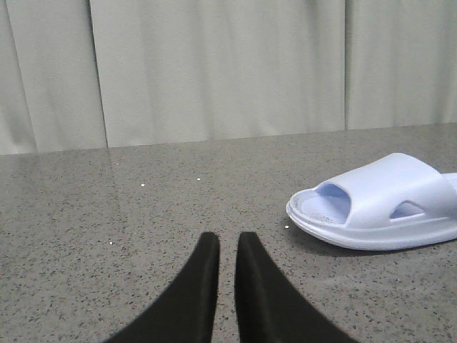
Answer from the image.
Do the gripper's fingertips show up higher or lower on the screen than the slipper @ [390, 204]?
lower
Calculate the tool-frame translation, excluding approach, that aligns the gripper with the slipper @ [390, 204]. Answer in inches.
right by 5.3 inches; down by 2.6 inches
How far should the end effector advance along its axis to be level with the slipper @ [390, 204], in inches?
6.2 inches
